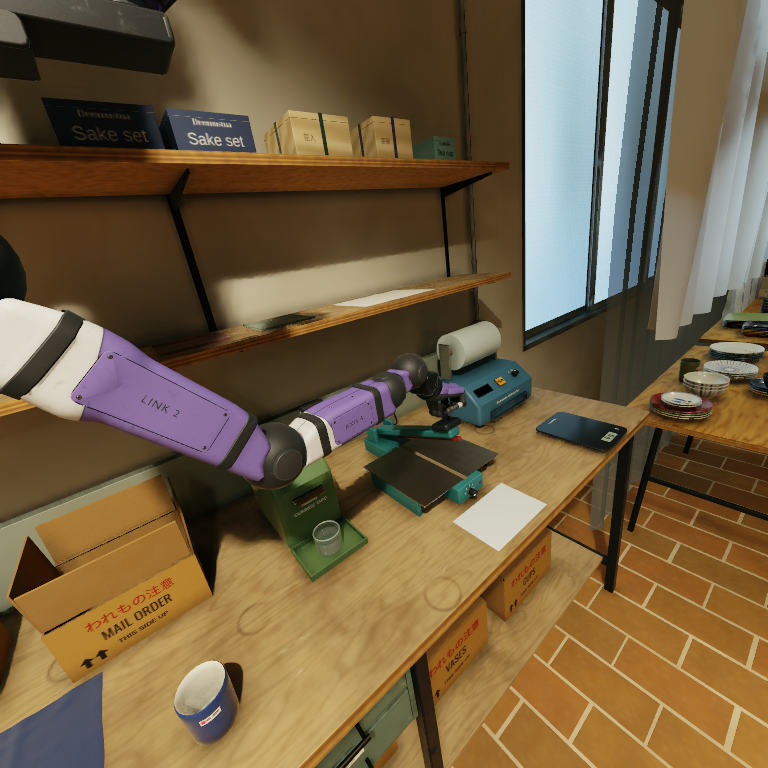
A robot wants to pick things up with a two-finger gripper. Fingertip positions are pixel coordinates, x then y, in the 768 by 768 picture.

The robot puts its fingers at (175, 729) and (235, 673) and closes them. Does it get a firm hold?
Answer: Yes

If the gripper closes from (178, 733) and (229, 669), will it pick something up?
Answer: Yes

